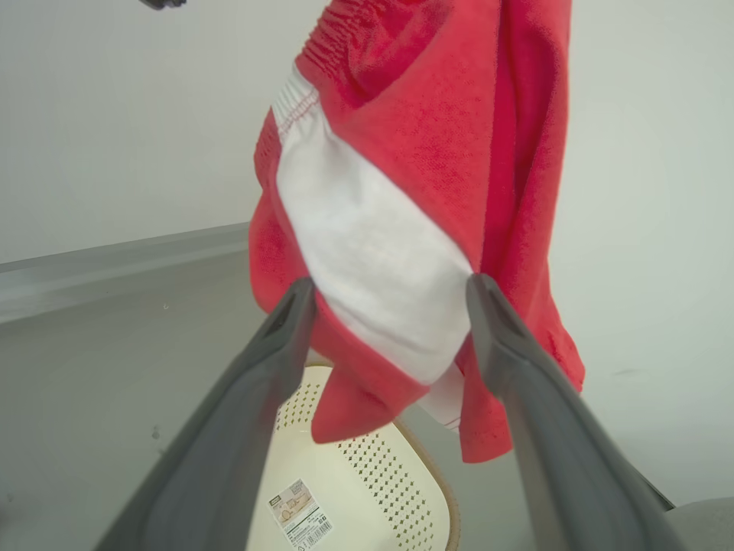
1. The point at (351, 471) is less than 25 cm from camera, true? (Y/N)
N.
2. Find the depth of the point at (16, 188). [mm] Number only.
583
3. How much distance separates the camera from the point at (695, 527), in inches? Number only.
16.2
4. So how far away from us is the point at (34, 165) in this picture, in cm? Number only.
58.0
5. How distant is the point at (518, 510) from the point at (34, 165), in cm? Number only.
99.4
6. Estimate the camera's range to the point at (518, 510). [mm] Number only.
657
